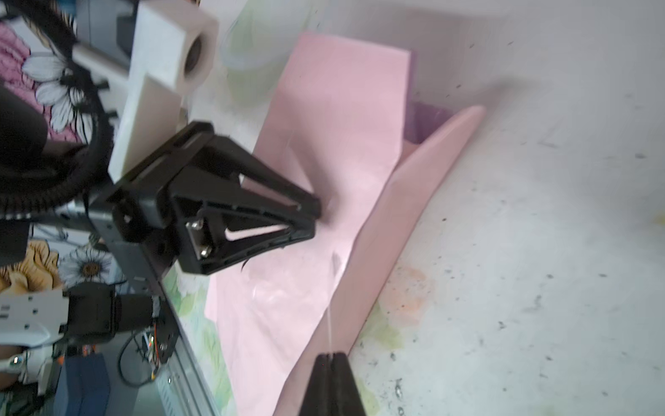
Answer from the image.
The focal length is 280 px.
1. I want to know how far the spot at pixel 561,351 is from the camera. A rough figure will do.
16 centimetres
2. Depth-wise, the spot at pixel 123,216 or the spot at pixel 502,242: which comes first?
the spot at pixel 123,216
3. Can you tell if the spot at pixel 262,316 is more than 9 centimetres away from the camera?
yep
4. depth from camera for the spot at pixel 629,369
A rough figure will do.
14 centimetres
